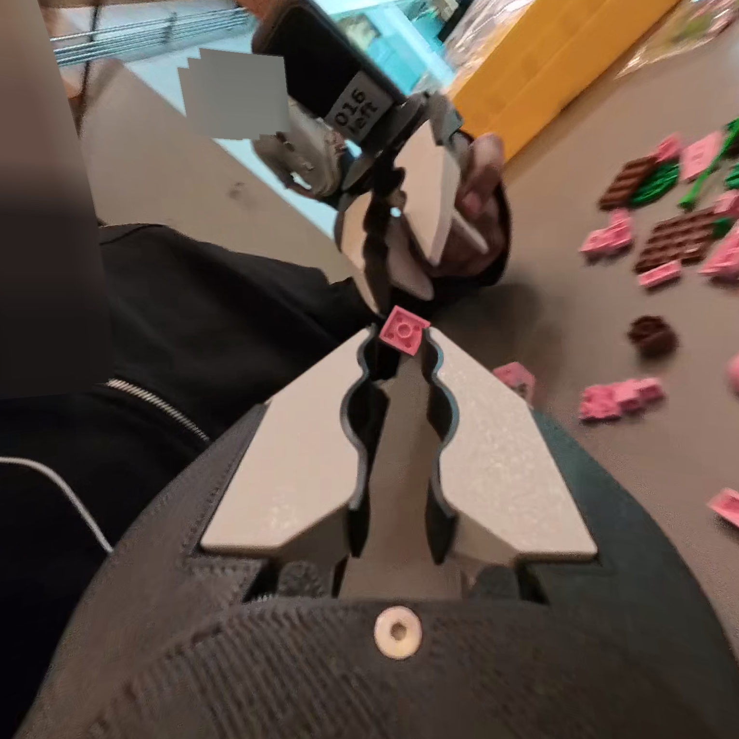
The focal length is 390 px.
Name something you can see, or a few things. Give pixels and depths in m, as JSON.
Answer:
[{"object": "yellow bin", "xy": [589, 13], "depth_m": 0.359}, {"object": "bench", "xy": [564, 302], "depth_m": 0.225}]

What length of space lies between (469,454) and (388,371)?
33.0 centimetres

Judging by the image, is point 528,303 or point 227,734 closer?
point 227,734

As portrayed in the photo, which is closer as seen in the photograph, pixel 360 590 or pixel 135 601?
pixel 135 601

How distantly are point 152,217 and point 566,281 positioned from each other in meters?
4.21

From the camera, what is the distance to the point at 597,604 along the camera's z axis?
0.05 m

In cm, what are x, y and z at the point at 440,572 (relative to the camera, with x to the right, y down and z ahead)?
(3.5, 9.8, 18.5)

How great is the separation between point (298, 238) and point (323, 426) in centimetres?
422.4

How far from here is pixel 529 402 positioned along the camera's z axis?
201 mm

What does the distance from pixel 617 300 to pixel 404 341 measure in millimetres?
126

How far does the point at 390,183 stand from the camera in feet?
0.78

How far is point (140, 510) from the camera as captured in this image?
0.815 feet

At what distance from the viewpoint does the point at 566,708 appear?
4.2 cm

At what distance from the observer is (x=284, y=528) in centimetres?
6.8

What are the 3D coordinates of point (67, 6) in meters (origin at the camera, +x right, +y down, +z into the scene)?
(-2.221, -2.697, 3.059)

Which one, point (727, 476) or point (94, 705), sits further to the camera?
point (727, 476)

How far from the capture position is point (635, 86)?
313 mm

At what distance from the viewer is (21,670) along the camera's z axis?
20.2 cm
